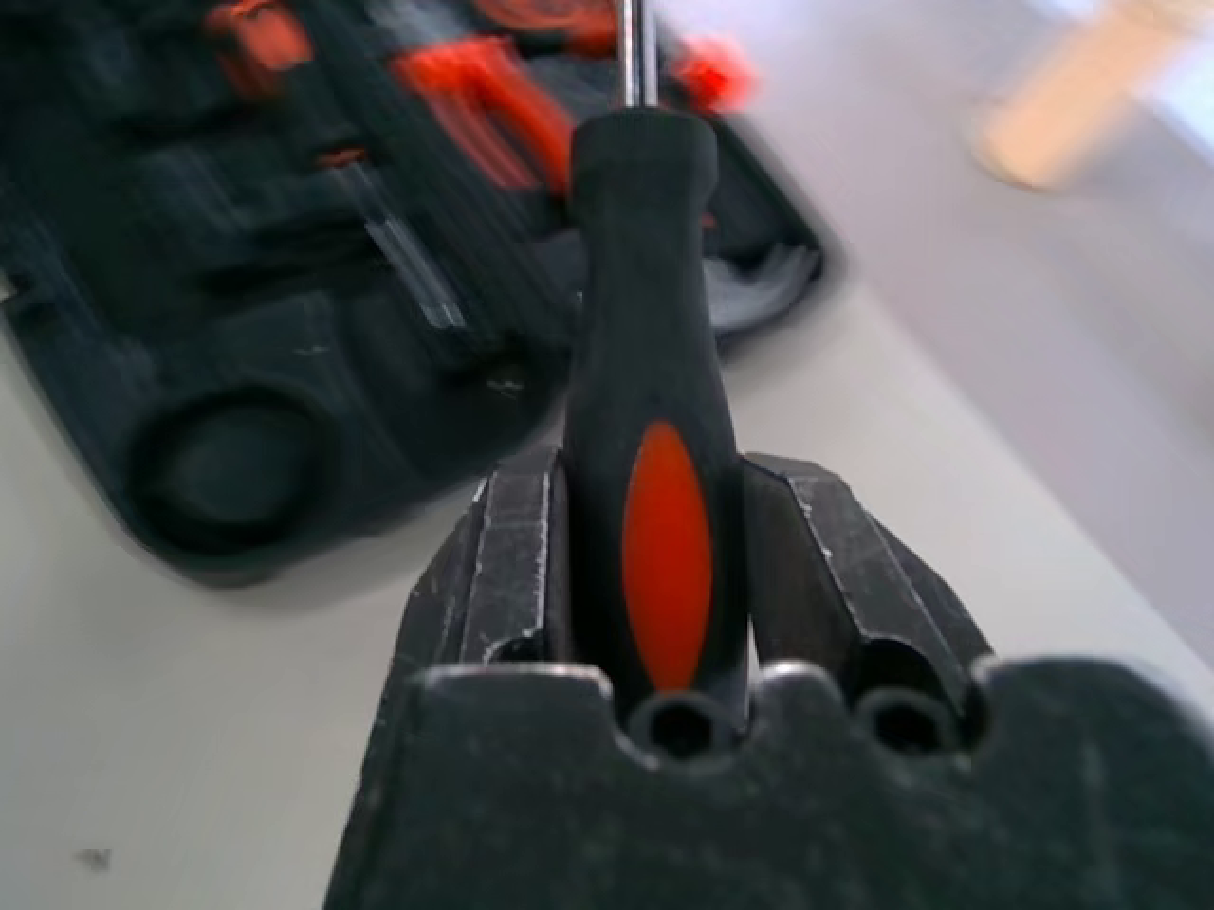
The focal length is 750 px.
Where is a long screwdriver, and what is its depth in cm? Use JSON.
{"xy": [651, 455], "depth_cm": 9.4}
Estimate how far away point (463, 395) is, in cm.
24.9
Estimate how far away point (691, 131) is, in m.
0.107
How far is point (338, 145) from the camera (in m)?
0.279
